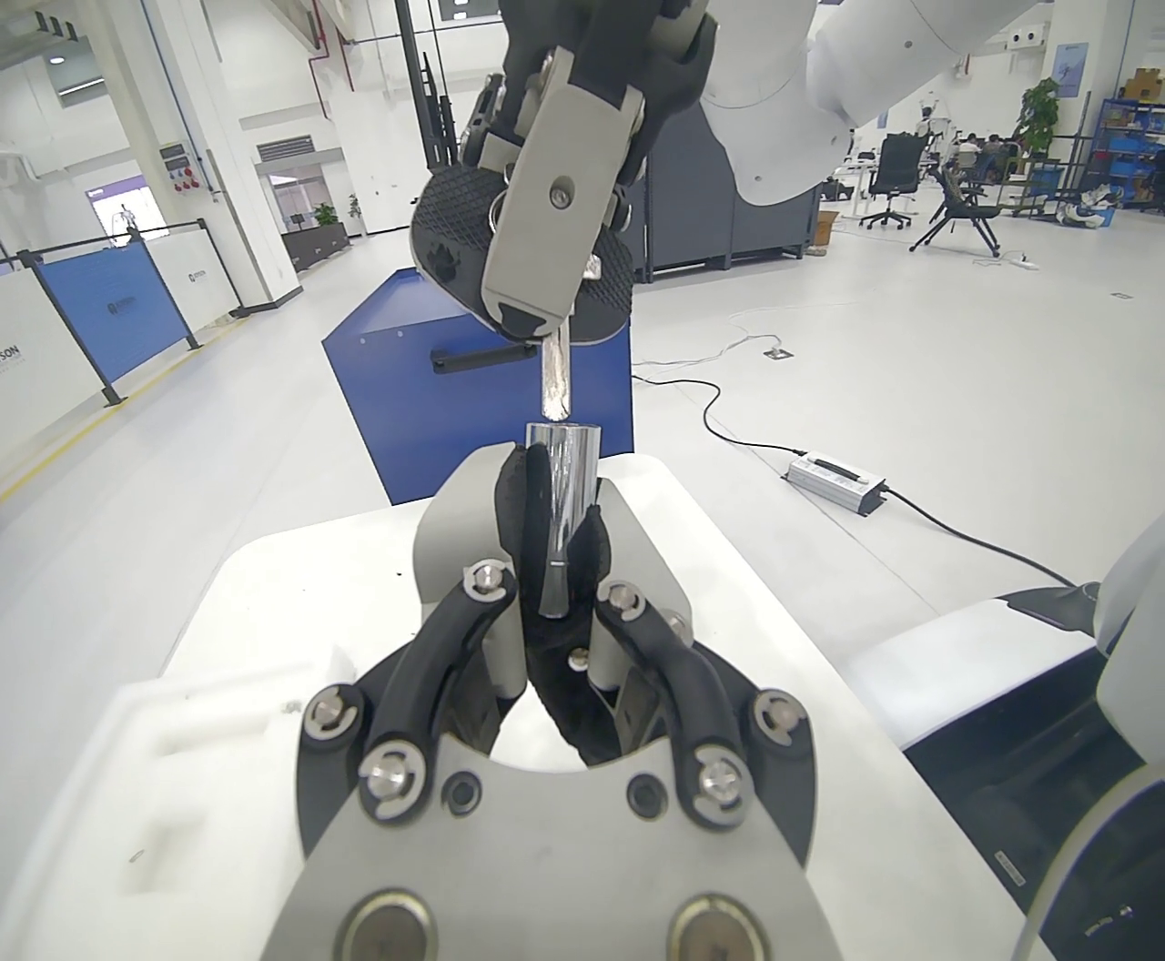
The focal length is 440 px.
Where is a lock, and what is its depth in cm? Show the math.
Position in the image: (565, 457)
Opposite edges: (563, 423), (563, 616)
Size in pixels = 616 - 423 = 193 px
Physical size ≈ 4.7 cm
Depth = focal length × physical size / size in pixels = 440 × 4.7 / 193 = 10.7 cm
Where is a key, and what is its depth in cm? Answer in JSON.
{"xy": [557, 386], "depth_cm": 11.1}
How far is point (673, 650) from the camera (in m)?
0.077
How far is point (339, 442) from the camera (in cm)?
218.6
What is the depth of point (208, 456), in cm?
226.7
